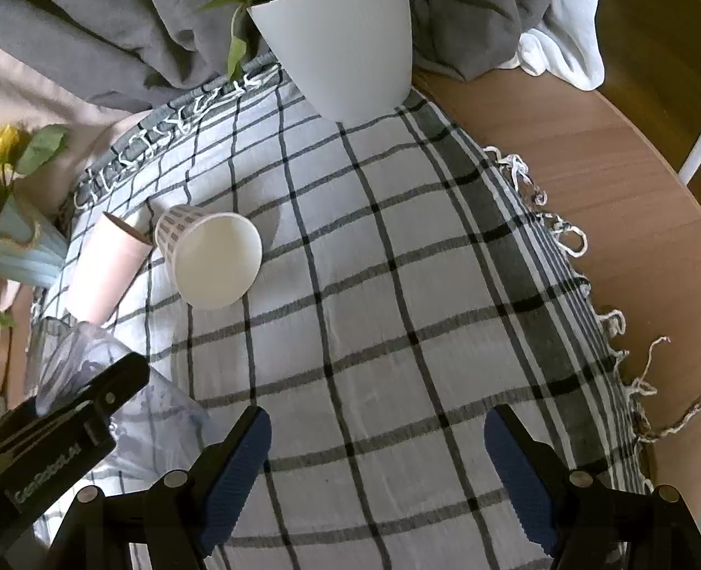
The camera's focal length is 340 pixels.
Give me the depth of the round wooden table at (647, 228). 19.2 cm.
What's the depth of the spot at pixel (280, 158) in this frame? 32.4 cm.
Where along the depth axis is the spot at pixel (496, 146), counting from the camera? 26.3 cm.
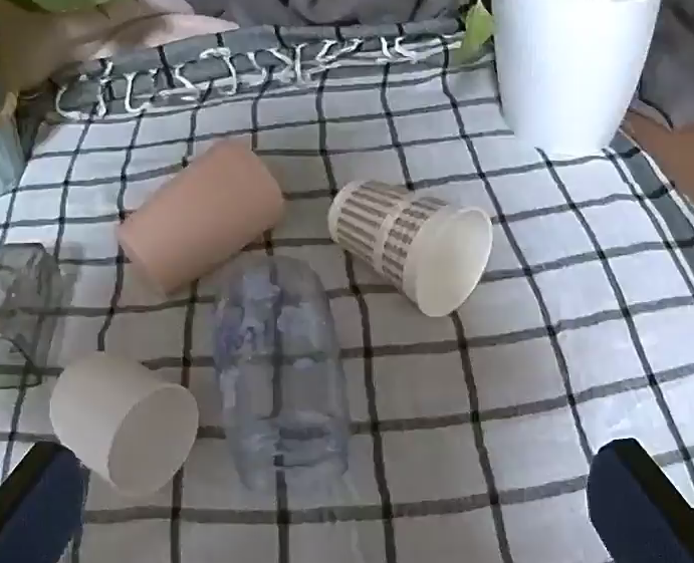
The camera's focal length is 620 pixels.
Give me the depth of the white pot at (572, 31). 40.9 cm.
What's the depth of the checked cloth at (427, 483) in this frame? 32.7 cm.
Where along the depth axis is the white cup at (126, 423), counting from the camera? 29.4 cm.
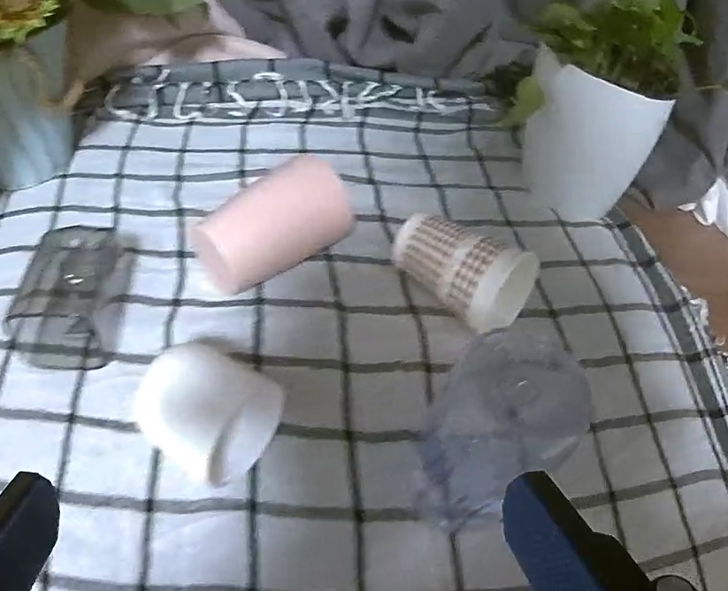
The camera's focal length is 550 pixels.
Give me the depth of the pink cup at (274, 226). 38.0 cm.
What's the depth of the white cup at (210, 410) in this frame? 26.2 cm.
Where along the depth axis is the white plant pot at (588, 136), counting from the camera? 45.4 cm.
